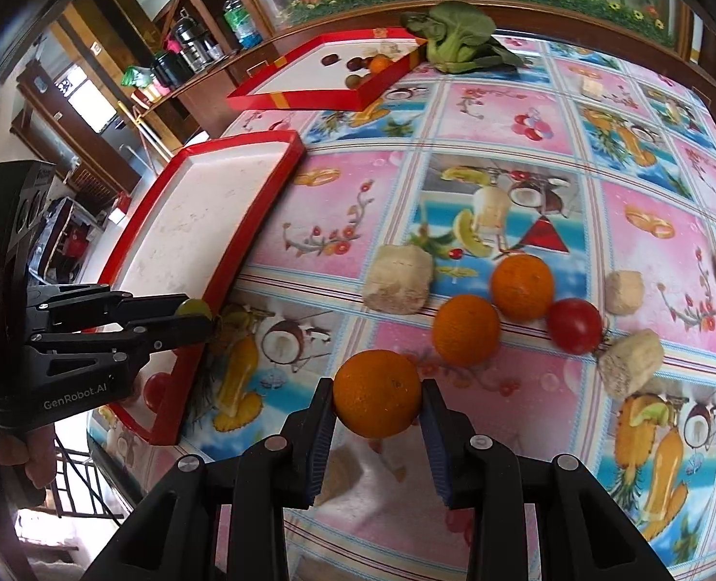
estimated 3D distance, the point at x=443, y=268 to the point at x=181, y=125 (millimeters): 2237
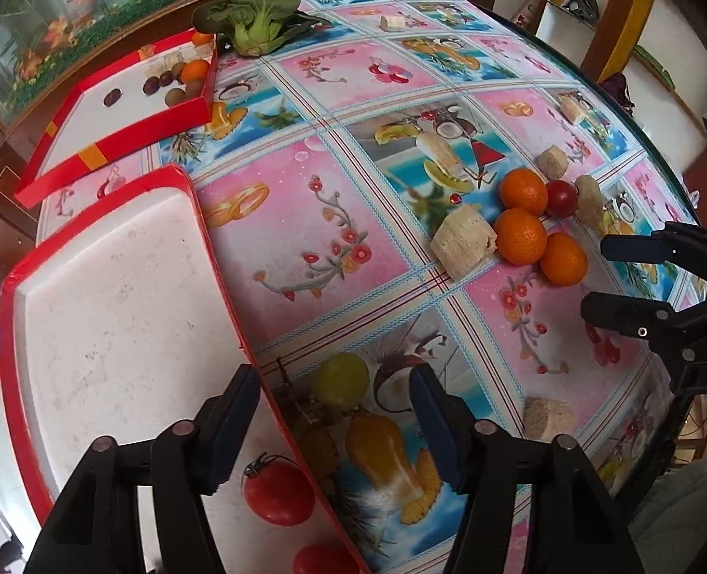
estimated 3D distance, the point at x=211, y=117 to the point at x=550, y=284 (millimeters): 303
